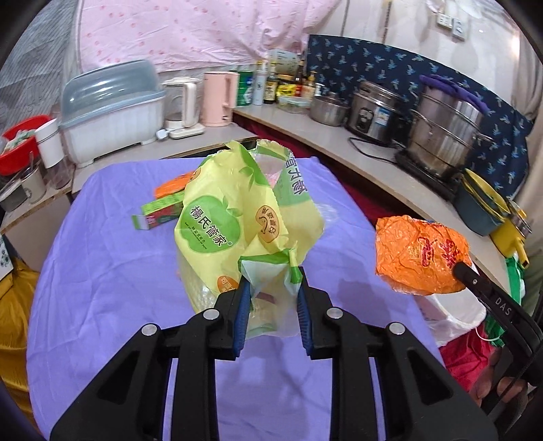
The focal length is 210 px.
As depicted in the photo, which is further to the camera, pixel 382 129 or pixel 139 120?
pixel 382 129

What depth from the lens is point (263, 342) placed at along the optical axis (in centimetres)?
22.3

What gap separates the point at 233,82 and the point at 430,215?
2.661 feet

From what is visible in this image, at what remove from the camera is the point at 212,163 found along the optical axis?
0.453 ft

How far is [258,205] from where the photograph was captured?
4.67 inches

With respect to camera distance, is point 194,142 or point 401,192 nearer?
point 401,192

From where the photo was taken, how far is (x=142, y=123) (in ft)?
1.79

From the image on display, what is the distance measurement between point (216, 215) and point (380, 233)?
17.1 centimetres

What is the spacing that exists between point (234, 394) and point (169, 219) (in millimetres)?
290

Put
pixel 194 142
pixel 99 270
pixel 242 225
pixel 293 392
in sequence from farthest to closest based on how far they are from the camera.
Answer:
pixel 194 142 → pixel 99 270 → pixel 293 392 → pixel 242 225

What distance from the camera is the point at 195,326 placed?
0.07m

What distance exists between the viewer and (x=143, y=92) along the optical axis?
504 mm

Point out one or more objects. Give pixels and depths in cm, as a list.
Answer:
- snack bag (234, 220): 12.6 cm
- table (101, 271): 23.4 cm
- crumpled bag (417, 254): 18.5 cm
- small carton (159, 213): 31.1 cm

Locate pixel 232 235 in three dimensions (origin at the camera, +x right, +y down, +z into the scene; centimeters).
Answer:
(-2.4, 0.9, 12.5)

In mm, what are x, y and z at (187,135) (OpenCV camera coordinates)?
(-313, -311, 680)

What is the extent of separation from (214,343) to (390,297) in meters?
0.34

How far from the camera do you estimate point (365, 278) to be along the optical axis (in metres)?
0.32

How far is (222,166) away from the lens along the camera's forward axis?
5.45 inches
